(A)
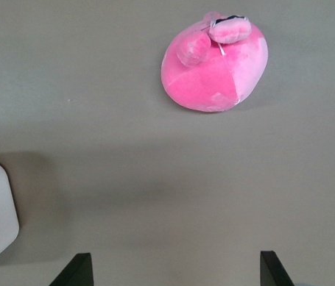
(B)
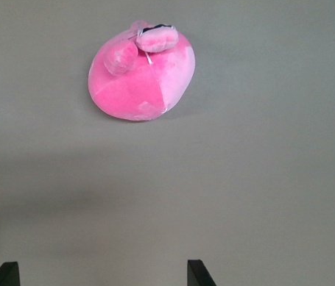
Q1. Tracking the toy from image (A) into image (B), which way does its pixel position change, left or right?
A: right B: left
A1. B: left

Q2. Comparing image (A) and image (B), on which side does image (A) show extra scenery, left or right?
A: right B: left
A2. B: left

